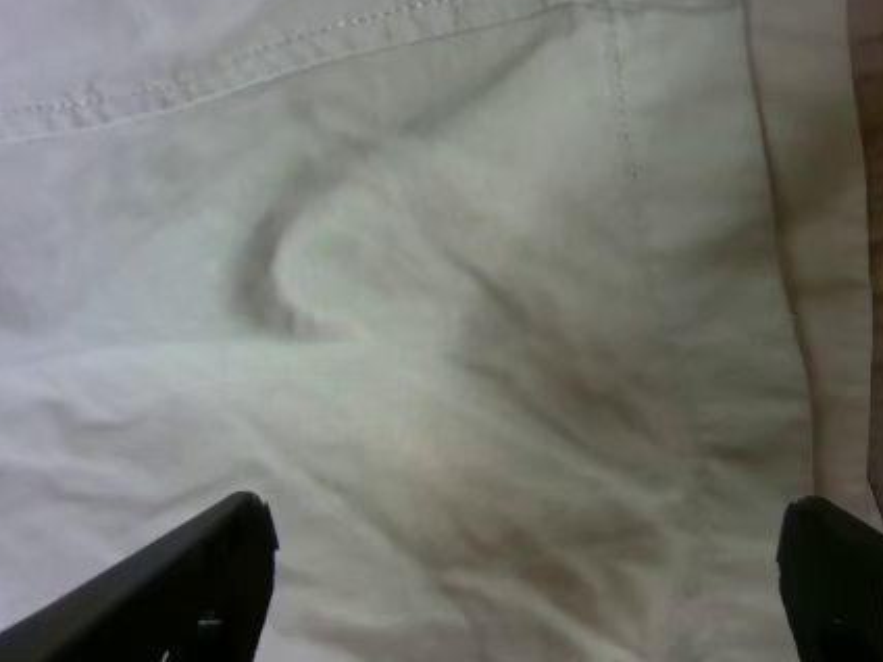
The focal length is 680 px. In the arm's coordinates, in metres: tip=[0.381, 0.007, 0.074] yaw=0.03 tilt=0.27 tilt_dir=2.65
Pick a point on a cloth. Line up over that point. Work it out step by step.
Cloth: at (325, 248)
Spot straight below the gripper: (603, 333)
Error right in the image ≈ -0.077 m
Error up in the image ≈ 0.016 m
Image right, in the arm's axes = (cos(yaw), sin(yaw)) = (cos(0.03), sin(0.03)) = (1.000, 0.030)
Image up, in the arm's axes = (-sin(yaw), cos(yaw)) = (-0.030, 1.000)
Move = error right × image right + error up × image up = -0.077 × (1.000, 0.030) + 0.016 × (-0.030, 1.000) = (-0.077, 0.014) m
Target = tip + move = (0.381, 0.007) + (-0.077, 0.014) = (0.304, 0.021) m
Length of the move = √((-0.077)² + 0.014²) = 0.078 m
Lined up already (within 0.02 m)? 0.078 ≥ 0.02, so no
